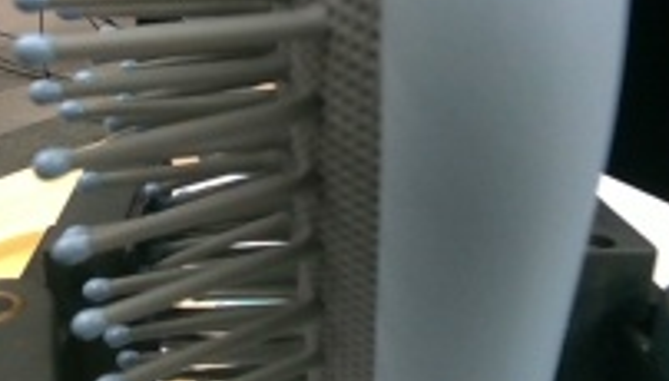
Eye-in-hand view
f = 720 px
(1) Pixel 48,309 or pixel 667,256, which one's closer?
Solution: pixel 48,309
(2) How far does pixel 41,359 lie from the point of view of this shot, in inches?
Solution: 2.5 inches
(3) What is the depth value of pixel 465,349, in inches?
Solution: 2.3 inches
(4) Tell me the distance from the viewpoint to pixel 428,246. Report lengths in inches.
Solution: 2.2 inches
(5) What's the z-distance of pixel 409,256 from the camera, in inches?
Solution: 2.2 inches
